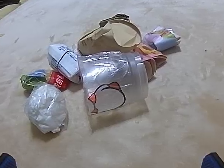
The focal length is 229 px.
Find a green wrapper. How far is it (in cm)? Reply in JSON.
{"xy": [32, 79], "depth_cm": 32.3}
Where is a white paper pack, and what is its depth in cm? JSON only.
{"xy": [63, 59], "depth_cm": 32.5}
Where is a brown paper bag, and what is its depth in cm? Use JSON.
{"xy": [109, 36], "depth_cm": 26.7}
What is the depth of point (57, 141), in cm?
25.6
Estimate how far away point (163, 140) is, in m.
0.235
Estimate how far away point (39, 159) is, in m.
0.239
